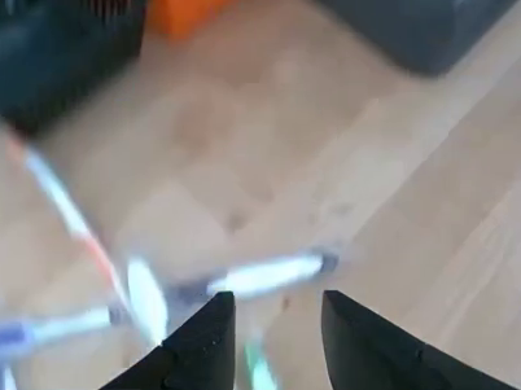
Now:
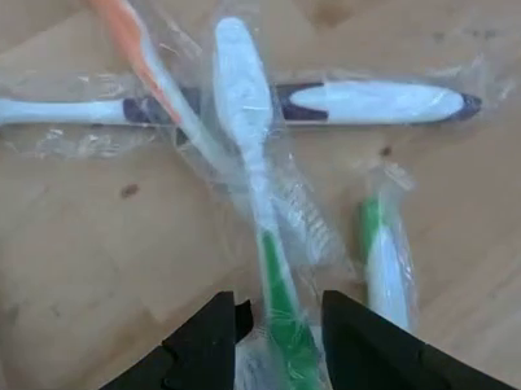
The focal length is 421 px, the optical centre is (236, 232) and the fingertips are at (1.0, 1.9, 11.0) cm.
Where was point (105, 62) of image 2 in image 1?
[98, 290]
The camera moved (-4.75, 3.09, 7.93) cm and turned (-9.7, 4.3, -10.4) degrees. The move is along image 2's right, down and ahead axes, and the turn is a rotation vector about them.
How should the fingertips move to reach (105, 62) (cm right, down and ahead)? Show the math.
In image 1: (98, 290)
Lens distortion: small
Without the rotation = (98, 290) rotated by (9.7, -4.3, 10.4) degrees = (61, 190)
Disparity in y = 190 - 62 = 128 px
Pixels from centre = 190 - 232 = -42 px
Depth = (focal length × move down - pixels from centre × move ahead) / disparity = (421 × 3.09 - (-42) × 7.93) / 128 = (1300.89 - (-333.06)) / 128 = 1633.95 / 128 = 12.8 cm
Right of the camera = (x - centre x) × depth / focal length = (105 - 236) × 12.8 / 421 = -4.0 cm
Down from the camera = (y - centre y) × depth / focal length = (62 - 232) × 12.8 / 421 = -5.2 cm
From the fingertips = (right, down, depth) - fingertips = (-4.0, -5.2, 12.8) - (1.0, 1.9, 11.0) = (-5.0, -7.1, 1.8) cm
Between the fingers? no
